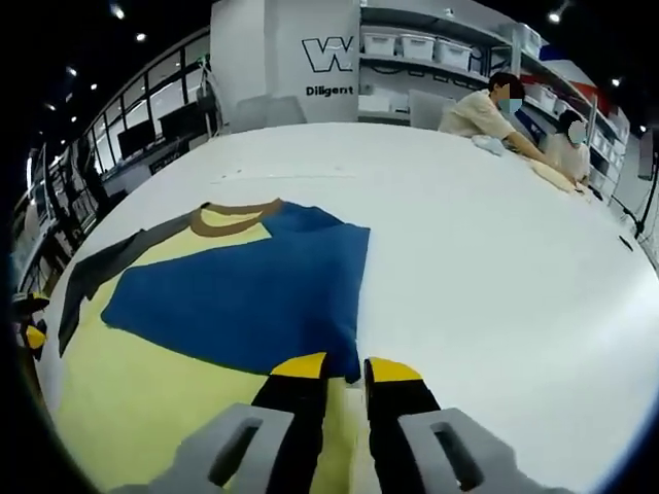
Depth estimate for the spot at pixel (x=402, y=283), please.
Around 0.174 metres.
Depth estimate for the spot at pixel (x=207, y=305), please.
Around 0.152 metres.
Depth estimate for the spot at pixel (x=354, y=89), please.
Around 1.856 metres.
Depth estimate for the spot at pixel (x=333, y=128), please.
Around 0.678 metres.
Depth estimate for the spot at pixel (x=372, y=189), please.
Around 0.298 metres.
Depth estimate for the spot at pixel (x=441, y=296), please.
Around 0.163 metres.
